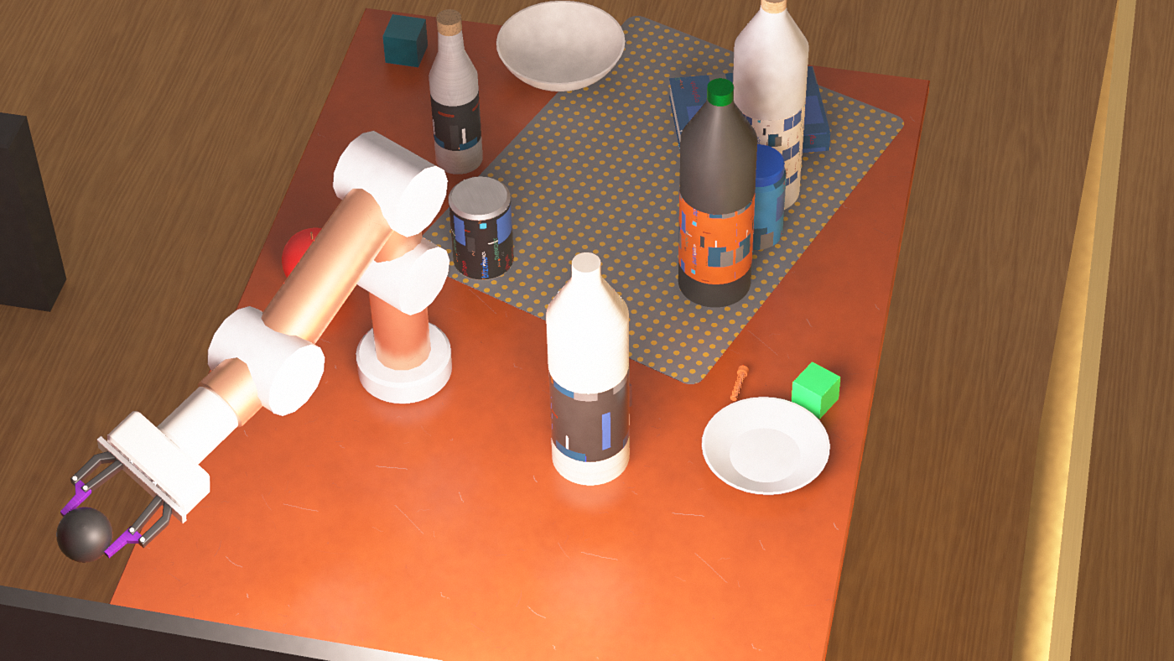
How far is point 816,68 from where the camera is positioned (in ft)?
10.583

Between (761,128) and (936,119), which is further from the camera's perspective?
(936,119)

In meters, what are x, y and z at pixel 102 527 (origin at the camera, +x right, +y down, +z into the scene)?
(-0.493, 0.200, 2.492)

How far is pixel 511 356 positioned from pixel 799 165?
0.441m

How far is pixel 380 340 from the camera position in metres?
2.802

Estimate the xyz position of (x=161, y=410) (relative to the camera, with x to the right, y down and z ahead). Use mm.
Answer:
(-644, 121, 3711)

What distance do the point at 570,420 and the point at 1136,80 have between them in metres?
1.863

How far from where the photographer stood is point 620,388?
8.713 ft

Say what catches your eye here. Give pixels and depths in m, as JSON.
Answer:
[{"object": "cube", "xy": [405, 40], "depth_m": 3.210}, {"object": "can", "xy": [481, 228], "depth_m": 2.900}]

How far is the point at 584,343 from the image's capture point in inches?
101.53

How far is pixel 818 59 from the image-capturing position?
166.84 inches

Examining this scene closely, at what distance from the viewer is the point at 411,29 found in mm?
3222

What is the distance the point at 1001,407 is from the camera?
3688mm

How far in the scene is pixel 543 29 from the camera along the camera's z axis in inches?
128.33

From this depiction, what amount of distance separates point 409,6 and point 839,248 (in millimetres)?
1566

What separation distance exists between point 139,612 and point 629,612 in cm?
61.2

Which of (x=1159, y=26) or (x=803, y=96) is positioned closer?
(x=803, y=96)

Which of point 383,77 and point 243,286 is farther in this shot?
point 243,286
